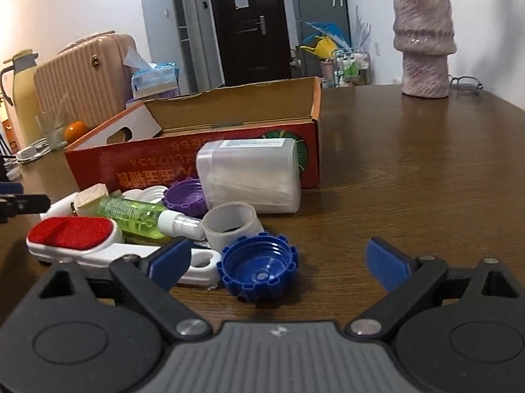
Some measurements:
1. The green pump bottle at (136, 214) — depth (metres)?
0.243 metres.
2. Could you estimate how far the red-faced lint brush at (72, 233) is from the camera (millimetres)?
218 millimetres.
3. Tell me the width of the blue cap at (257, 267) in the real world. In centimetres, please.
5.2 centimetres.
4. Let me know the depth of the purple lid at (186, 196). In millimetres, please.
284 millimetres.
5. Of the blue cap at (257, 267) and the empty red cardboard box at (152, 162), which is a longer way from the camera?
The empty red cardboard box.
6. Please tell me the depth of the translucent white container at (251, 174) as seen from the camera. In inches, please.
9.5 inches.
